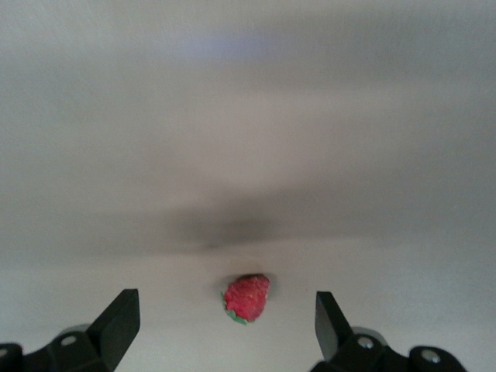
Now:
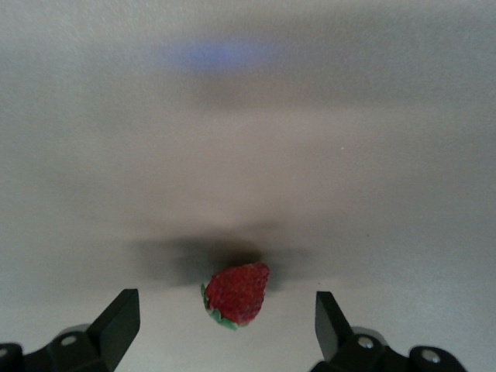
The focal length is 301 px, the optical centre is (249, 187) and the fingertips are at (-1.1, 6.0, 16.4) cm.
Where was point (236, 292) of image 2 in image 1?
[246, 298]
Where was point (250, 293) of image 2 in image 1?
[256, 299]
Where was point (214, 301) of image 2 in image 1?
[230, 305]
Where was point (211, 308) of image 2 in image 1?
[228, 310]
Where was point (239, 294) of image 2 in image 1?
[248, 300]
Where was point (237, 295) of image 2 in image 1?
[247, 301]
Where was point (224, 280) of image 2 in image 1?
[237, 290]
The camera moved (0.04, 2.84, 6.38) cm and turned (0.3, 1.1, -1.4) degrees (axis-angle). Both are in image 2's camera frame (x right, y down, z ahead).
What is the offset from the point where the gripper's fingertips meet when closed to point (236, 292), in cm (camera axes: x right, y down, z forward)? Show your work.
In image 1: (246, 298)
Lens distortion: small
Corrected for the turn = (246, 298) rotated by (-0.3, -1.1, 1.4) degrees = (237, 300)
Disparity in y = 300 - 292 = 8 px, too small to triangulate
Depth by eye ≈ 14.8 cm
Right of the camera = (x - centre x) × depth / focal length = (236 - 249) × 14.8 / 301 = -0.6 cm
Down from the camera = (y - centre y) × depth / focal length = (292 - 187) × 14.8 / 301 = 5.2 cm
From the fingertips = (right, down, depth) - fingertips = (-0.6, 5.2, 14.8) - (-1.1, 6.0, 16.4) = (0.5, -0.8, -1.6) cm
Would the fingertips close on that exact spot? yes
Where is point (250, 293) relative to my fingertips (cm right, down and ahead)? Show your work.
In image 1: (256, 299)
Lens distortion: small
Corrected for the turn = (256, 299) rotated by (-0.3, -1.1, 1.4) degrees = (247, 301)
Disparity in y = 301 - 293 = 8 px, too small to triangulate
Depth by eye ≈ 14.9 cm
Right of the camera = (x - centre x) × depth / focal length = (250 - 249) × 14.9 / 301 = 0.0 cm
Down from the camera = (y - centre y) × depth / focal length = (293 - 187) × 14.9 / 301 = 5.2 cm
From the fingertips = (right, down, depth) - fingertips = (0.0, 5.2, 14.9) - (-1.1, 6.0, 16.4) = (1.1, -0.8, -1.5) cm
Would the fingertips close on that exact spot? yes
